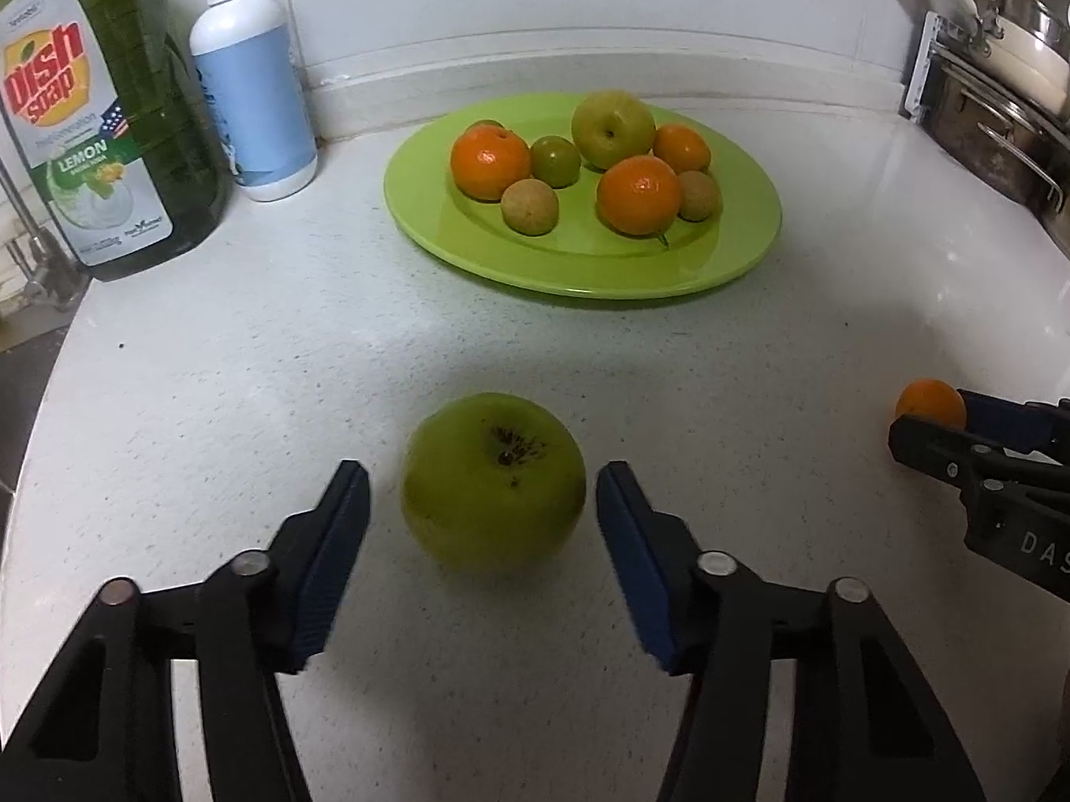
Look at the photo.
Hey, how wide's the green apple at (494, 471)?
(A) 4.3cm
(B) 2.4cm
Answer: A
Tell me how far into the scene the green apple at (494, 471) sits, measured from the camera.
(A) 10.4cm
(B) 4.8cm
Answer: A
